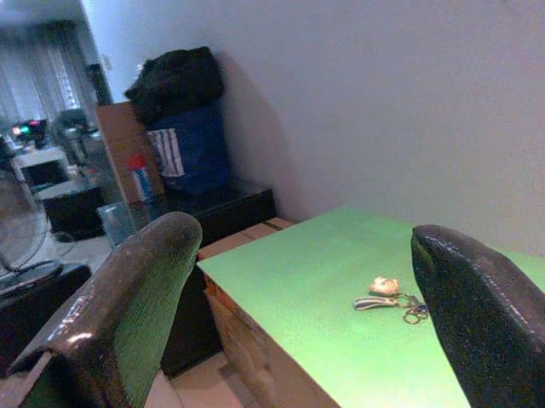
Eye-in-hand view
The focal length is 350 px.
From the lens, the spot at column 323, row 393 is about 41 centimetres away.
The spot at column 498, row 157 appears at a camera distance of 55 centimetres.
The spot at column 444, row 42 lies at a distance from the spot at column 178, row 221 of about 60 centimetres.
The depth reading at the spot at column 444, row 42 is 55 centimetres.
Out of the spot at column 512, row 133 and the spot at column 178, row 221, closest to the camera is the spot at column 178, row 221.
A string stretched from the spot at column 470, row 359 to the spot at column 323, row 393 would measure 38 centimetres.
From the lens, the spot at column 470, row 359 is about 8 centimetres away.
